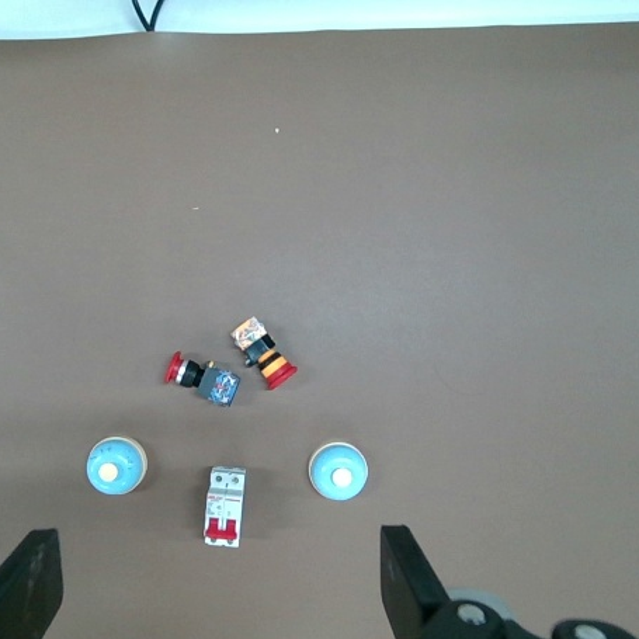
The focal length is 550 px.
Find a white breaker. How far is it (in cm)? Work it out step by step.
Location: (226, 481)
Edges: (220, 544), (228, 466)
Size in pixels = √((228 − 220)² + (544 − 466)²) = 78 px
Physical size ≈ 7.8 cm
Distance = focal length × physical size / size in pixels = 550 × 7.8 / 78 = 55.0 cm
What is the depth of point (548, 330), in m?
0.604
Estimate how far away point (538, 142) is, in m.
0.607
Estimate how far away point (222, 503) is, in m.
0.547
